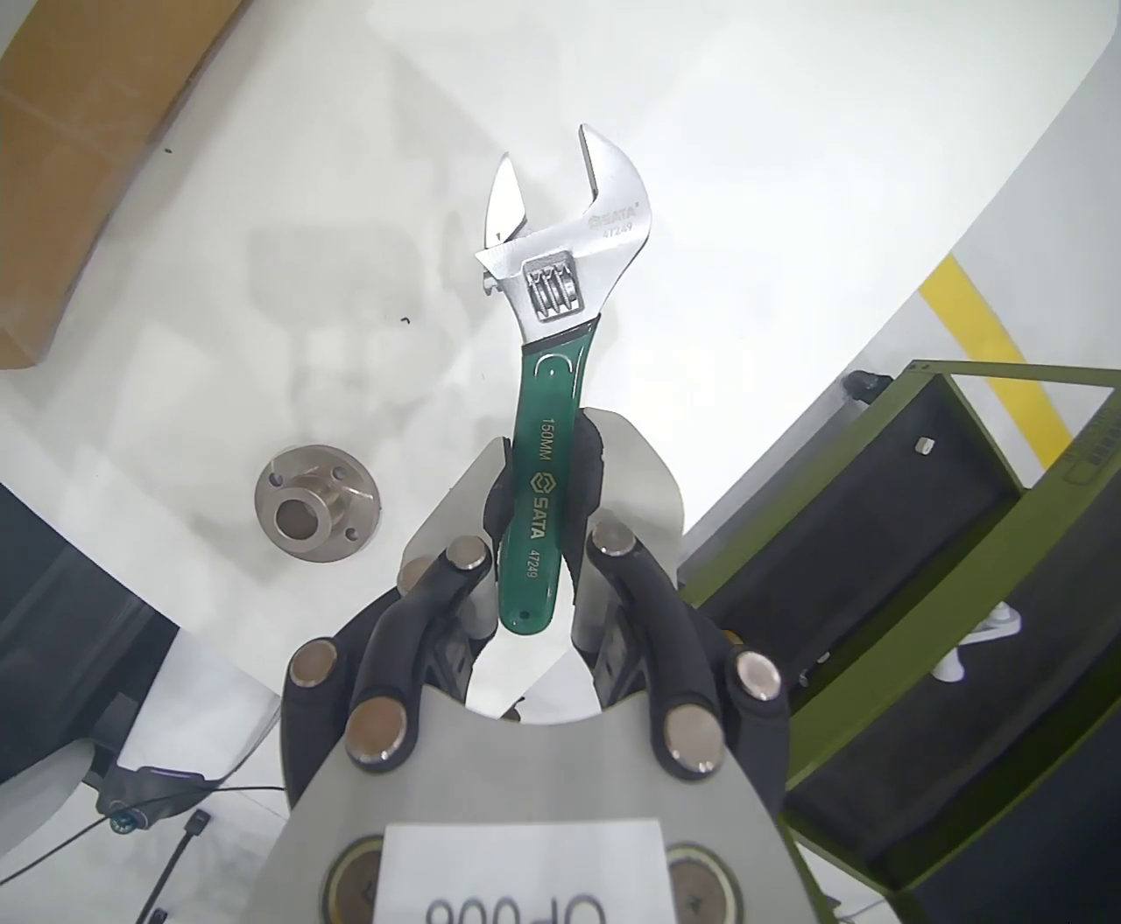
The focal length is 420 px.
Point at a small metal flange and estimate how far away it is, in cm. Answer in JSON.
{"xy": [317, 514], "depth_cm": 18.1}
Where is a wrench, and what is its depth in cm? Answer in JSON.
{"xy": [548, 348], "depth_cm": 10.8}
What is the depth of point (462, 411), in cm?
19.4
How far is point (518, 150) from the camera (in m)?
0.169
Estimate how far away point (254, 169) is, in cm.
16.9
